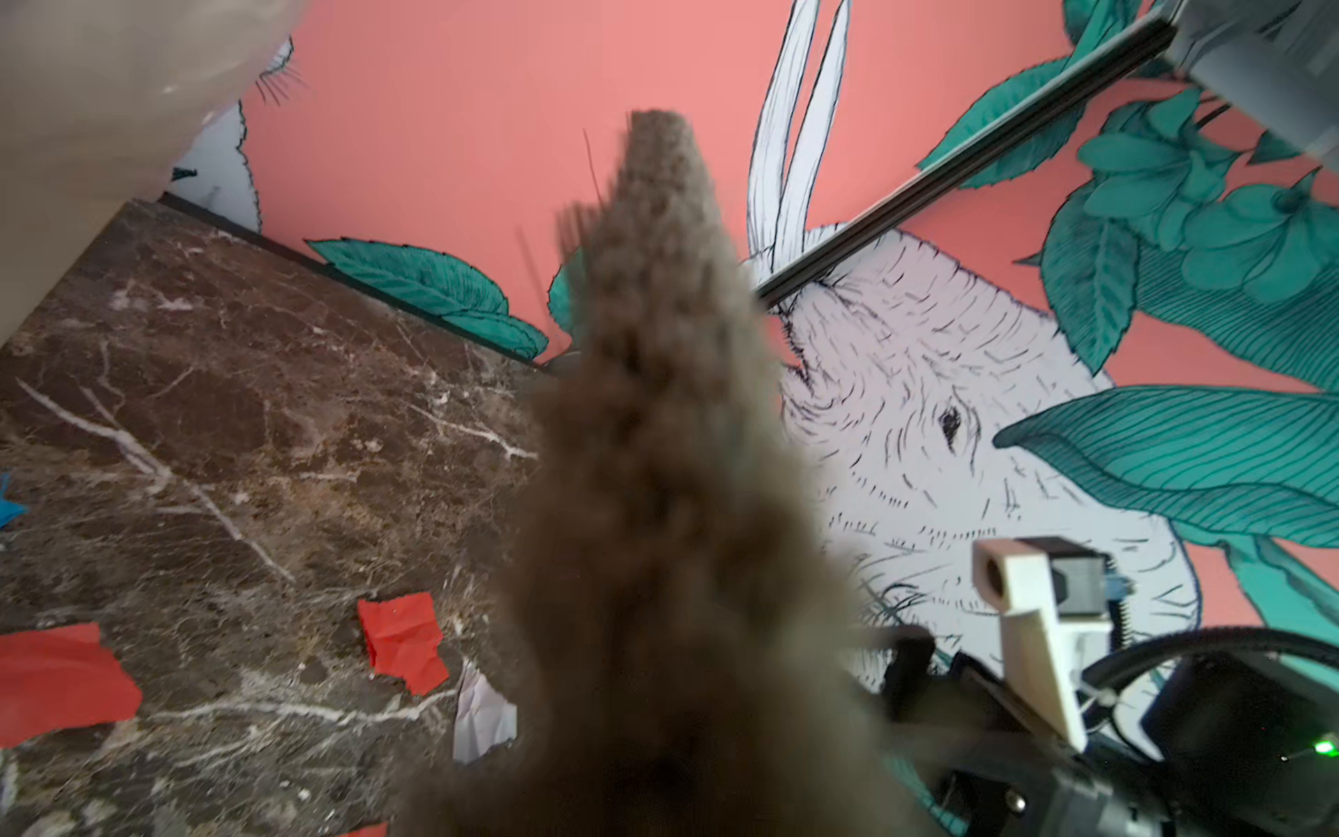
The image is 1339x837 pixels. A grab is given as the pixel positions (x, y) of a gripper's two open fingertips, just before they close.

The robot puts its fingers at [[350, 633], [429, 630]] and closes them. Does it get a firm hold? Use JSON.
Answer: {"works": false, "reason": "finger_hits_object"}

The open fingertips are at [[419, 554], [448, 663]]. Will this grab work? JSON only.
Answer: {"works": false, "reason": "slips"}

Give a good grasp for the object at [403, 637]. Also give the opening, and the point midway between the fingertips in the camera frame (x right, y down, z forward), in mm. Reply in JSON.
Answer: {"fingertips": [[388, 588], [397, 678]], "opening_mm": 61, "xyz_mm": [-198, 159, 352]}

